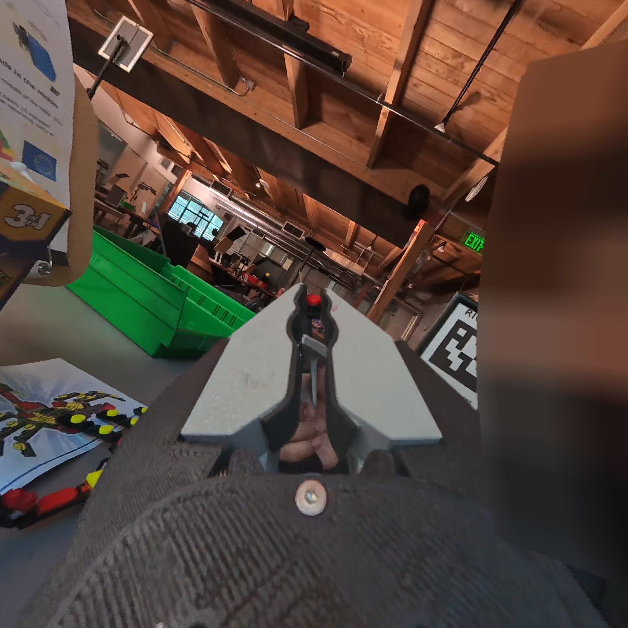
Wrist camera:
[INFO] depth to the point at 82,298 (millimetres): 404
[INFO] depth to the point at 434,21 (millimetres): 2201
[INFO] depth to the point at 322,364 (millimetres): 245
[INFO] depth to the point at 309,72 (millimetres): 3328
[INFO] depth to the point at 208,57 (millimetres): 3864
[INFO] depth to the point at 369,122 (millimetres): 3522
